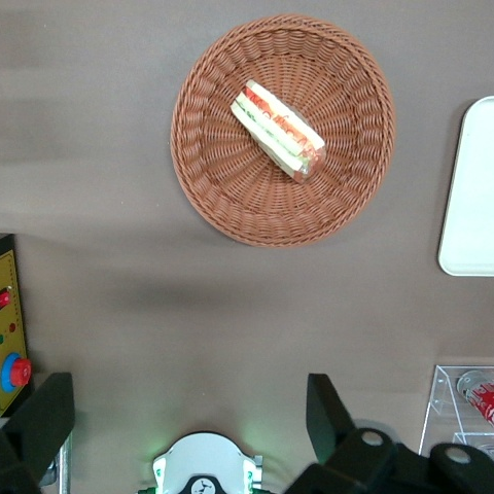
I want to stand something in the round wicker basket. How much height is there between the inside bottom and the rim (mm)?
45
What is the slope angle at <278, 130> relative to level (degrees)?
44
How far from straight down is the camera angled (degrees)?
16
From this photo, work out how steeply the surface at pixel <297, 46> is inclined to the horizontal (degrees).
63
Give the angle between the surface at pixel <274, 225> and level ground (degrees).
44
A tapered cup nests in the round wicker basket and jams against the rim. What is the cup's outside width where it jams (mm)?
270
